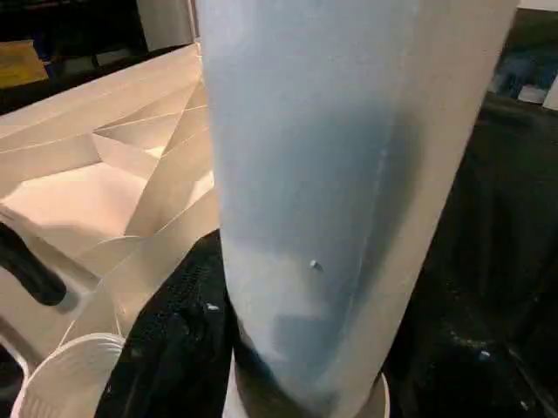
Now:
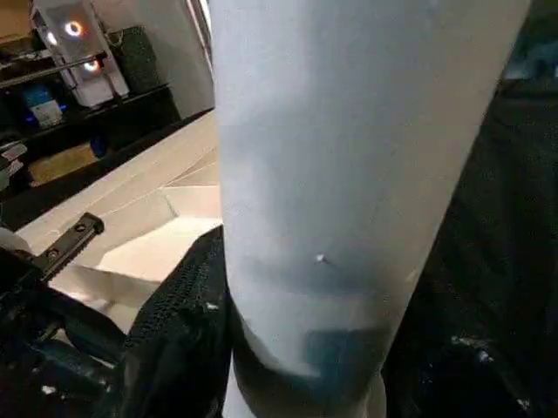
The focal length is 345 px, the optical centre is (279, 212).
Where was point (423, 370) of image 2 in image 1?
on the gripper
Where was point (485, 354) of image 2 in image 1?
on the gripper
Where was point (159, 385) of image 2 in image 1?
on the gripper
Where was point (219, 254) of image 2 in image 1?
on the gripper
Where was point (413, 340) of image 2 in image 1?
on the gripper
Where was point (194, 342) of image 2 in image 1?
on the gripper
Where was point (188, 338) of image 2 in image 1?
on the gripper
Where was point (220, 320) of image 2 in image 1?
on the gripper
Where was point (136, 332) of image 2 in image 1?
on the gripper
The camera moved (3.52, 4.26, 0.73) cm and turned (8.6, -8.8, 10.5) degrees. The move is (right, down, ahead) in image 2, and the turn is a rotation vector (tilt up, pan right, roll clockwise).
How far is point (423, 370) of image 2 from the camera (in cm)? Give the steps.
In image 1: it moves with the camera, so can't triangulate
Depth by eye ≈ 6.7 cm
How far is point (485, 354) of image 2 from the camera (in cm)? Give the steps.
In image 1: it moves with the camera, so can't triangulate
Depth by eye ≈ 5.8 cm
